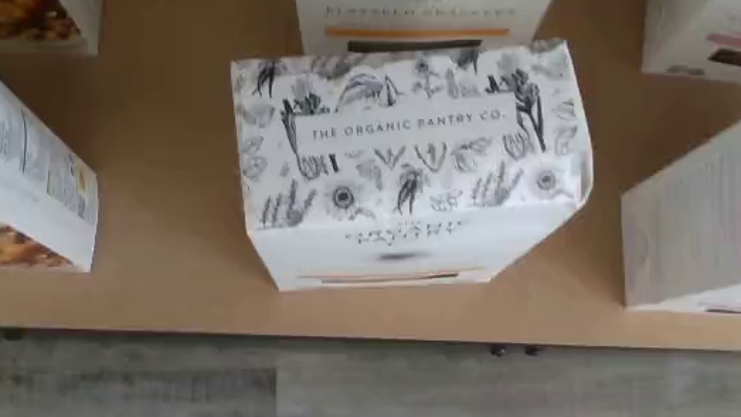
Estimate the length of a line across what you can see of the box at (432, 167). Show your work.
Real span: about 12.2 cm
Edge pixels: (242, 178), (591, 158)
Span in the image = sqrt((591 - 242)^2 + (178 - 158)^2) = 350 px
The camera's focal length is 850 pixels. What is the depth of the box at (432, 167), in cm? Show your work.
Distance = focal length * real span / span in the image = 850 * 12.2 / 350 = 29.6 cm
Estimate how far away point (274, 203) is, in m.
0.302
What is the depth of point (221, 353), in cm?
55.0
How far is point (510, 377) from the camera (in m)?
0.543
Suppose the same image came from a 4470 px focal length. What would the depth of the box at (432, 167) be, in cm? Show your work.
Distance = focal length * real span / span in the image = 4470 * 12.2 / 350 = 155.8 cm
